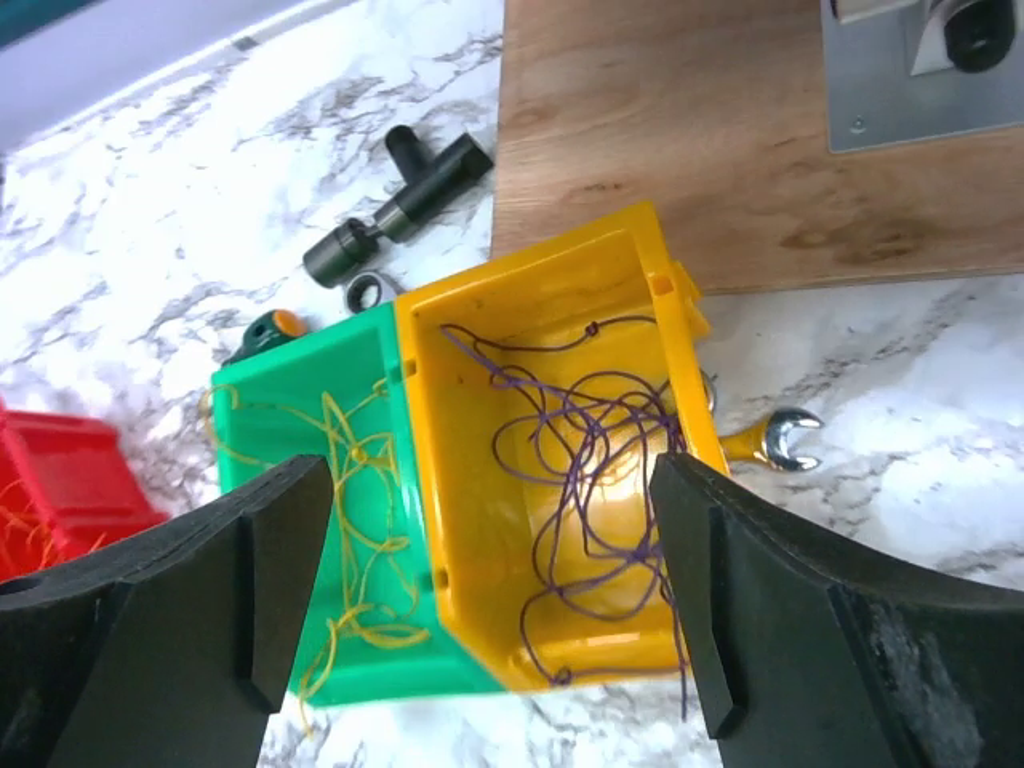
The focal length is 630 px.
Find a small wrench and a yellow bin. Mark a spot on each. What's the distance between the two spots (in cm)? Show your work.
Small wrench: at (762, 444), depth ≈ 28.7 cm
Yellow bin: at (535, 296), depth ≈ 27.9 cm
Difference in the image plane ≈ 12.4 cm
Depth difference = 28.7 − 27.9 = 0.8 cm
Total distance = √(difference in the image plane² + depth difference²) = √(12.4² + 0.8²) = 12.4 cm
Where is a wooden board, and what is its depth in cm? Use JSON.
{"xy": [684, 104], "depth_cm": 31.8}
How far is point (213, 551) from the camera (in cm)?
9.2
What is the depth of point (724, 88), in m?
0.311
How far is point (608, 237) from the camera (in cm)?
24.0
